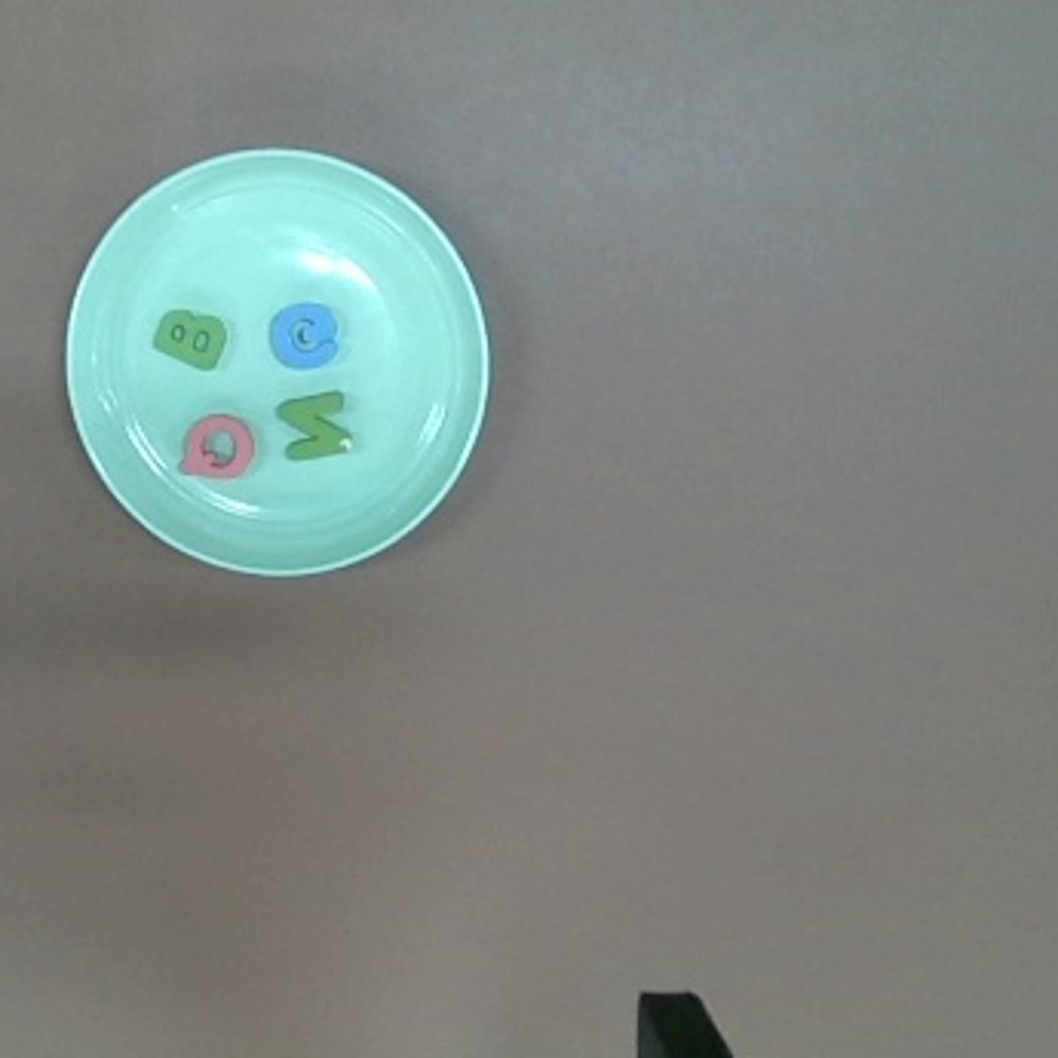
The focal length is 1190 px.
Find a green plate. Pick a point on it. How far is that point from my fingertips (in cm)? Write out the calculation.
Where the fingertips would meet: at (287, 1016), depth ≈ 16.4 cm
Green plate: at (280, 335), depth ≈ 57.2 cm
Forward = object depth - fingertip depth = 57.2 - 16.4 = 40.8 cm
Right of the fingertips ≈ -3.0 cm
Down from the fingertips ≈ -17.9 cm
Total distance = sqrt(forward^2 + right^2 + down^2) = sqrt(40.8^2 + (-3.0)^2 + (-17.9)^2) = 44.7 cm
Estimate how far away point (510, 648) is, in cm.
61.6
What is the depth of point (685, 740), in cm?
62.7
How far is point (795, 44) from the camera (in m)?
0.536
